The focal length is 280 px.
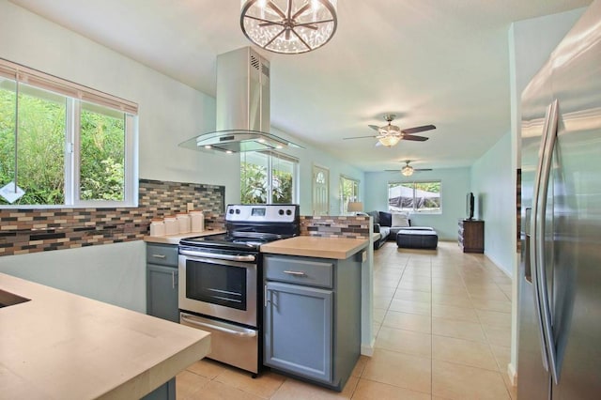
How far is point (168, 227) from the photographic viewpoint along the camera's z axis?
253 centimetres

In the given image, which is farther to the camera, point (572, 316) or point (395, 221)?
point (395, 221)

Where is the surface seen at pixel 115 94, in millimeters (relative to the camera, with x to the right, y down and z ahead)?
(-1492, -854, 2275)

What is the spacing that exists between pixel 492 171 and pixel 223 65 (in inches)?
235

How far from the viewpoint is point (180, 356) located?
63cm

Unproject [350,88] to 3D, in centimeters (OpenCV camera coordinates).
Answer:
(54, -119, 301)

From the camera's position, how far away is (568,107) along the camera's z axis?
2.98 feet

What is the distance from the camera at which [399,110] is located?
3.70 metres

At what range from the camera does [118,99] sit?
90.0 inches

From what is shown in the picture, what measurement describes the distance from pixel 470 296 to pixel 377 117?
2663 mm

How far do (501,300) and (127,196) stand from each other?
4.29 metres

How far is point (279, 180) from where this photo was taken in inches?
182

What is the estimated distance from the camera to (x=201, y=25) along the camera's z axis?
1.97m

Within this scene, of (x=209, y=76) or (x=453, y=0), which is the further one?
(x=209, y=76)

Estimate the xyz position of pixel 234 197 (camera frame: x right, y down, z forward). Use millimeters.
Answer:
(-823, -29, 3500)

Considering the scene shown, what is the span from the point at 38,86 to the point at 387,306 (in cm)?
363

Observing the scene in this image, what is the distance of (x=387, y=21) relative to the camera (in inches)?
74.4

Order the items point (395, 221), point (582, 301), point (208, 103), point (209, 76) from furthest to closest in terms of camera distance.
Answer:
point (395, 221), point (208, 103), point (209, 76), point (582, 301)

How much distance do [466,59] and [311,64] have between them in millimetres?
1312

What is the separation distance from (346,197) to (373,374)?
6.84 m

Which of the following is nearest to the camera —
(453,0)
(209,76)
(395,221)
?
(453,0)

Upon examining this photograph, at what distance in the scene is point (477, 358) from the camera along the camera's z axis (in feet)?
7.11

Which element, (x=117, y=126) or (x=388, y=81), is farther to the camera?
(x=388, y=81)
